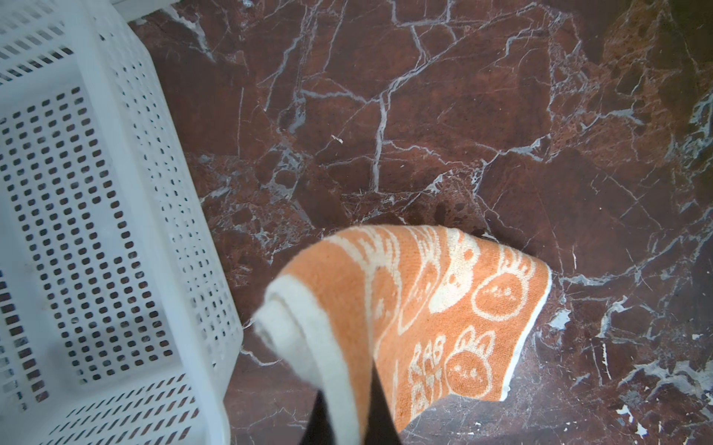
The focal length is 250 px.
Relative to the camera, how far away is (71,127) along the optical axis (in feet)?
0.78

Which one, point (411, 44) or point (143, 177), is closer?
point (143, 177)

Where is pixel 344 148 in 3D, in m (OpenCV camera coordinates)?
(-0.010, -0.063, 0.231)

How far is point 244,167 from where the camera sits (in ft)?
0.77

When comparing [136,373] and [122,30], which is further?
[136,373]

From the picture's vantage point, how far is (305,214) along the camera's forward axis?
9.29 inches

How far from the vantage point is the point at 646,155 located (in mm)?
219

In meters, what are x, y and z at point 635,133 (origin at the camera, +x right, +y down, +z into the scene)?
(0.245, -0.072, 0.218)

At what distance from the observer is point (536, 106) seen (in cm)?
22.1

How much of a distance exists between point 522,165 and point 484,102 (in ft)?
0.21

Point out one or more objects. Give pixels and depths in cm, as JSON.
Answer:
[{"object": "white perforated basket", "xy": [77, 193], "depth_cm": 24.0}, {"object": "folded orange towel", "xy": [444, 308], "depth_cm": 18.6}]

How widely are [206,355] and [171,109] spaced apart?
8.44 inches

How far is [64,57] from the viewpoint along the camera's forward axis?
0.725 ft

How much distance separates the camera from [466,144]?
0.740ft

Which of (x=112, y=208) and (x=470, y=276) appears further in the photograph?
(x=112, y=208)

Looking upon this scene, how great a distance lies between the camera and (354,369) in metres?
0.07

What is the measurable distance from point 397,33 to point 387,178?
0.12m

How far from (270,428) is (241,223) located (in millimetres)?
194
